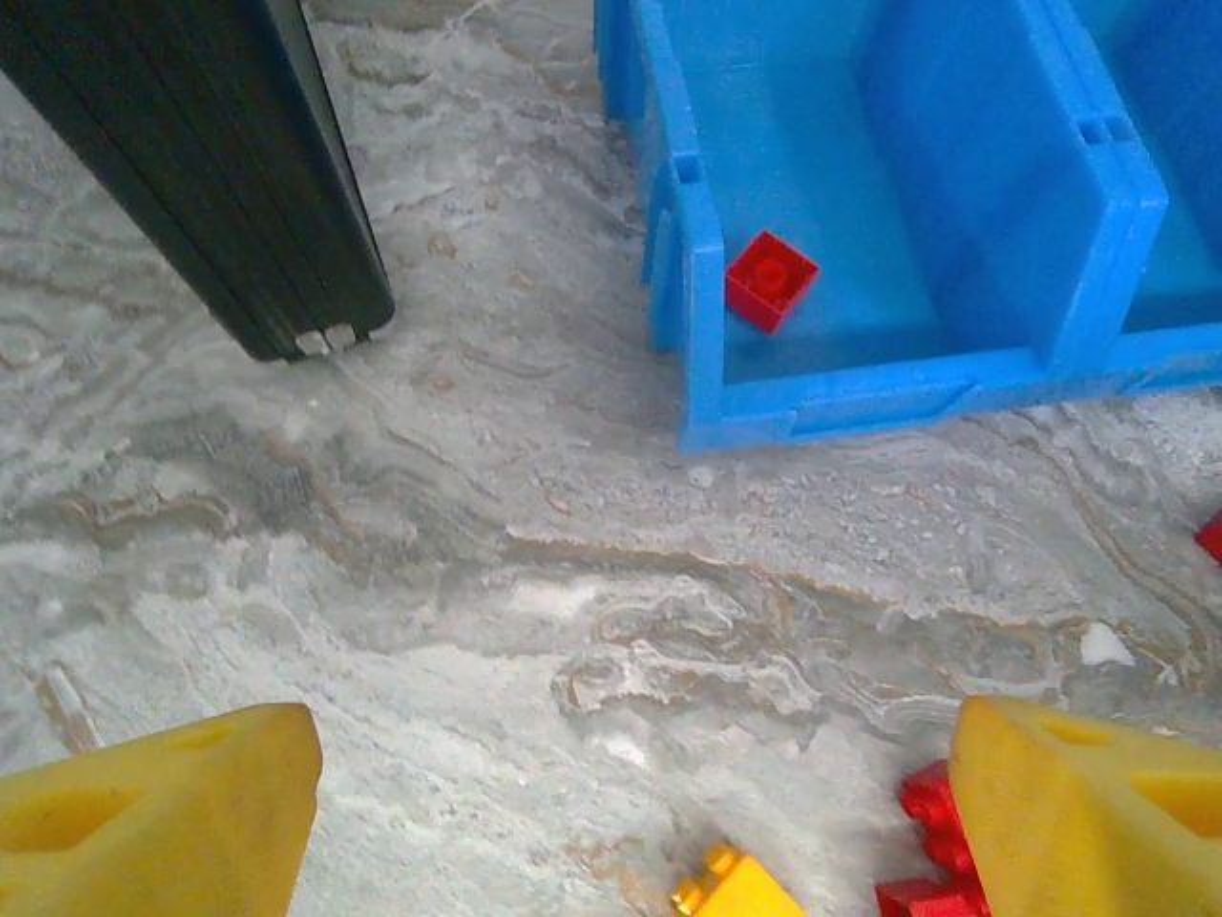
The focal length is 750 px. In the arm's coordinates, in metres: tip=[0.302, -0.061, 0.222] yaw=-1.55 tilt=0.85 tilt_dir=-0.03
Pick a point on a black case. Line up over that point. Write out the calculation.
Black case: pixel (193, 104)
Spot straight below the gripper: (600, 765)
Error right in the image ≈ -0.112 m
Error up in the image ≈ 0.158 m
Image right, in the arm's axes = (cos(yaw), sin(yaw)) = (cos(-1.55), sin(-1.55)) = (0.021, -1.000)
Image up, in the arm's axes = (-sin(yaw), cos(yaw)) = (1.000, 0.021)
Move = error right × image right + error up × image up = -0.112 × (0.021, -1.000) + 0.158 × (1.000, 0.021) = (0.156, 0.115) m
Goal = tip + move = (0.302, -0.061) + (0.156, 0.115) = (0.458, 0.054) m
Distance to move = √(0.156² + 0.115²) = 0.194 m
Lined up before the move (within 0.02 m)? 0.194 ≥ 0.02, so no
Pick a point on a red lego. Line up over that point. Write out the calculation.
Red lego: pixel (770, 276)
Spot straight below the gripper: (600, 765)
Error right in the image ≈ 0.073 m
Error up in the image ≈ 0.203 m
Image right, in the arm's axes = (cos(yaw), sin(yaw)) = (cos(-1.55), sin(-1.55)) = (0.021, -1.000)
Image up, in the arm's axes = (-sin(yaw), cos(yaw)) = (1.000, 0.021)
Move = error right × image right + error up × image up = 0.073 × (0.021, -1.000) + 0.203 × (1.000, 0.021) = (0.205, -0.069) m
Goal = tip + move = (0.302, -0.061) + (0.205, -0.069) = (0.507, -0.130) m
Distance to move = √(0.205² + (-0.069)²) = 0.216 m
Lined up before the move (within 0.02 m)? 0.216 ≥ 0.02, so no
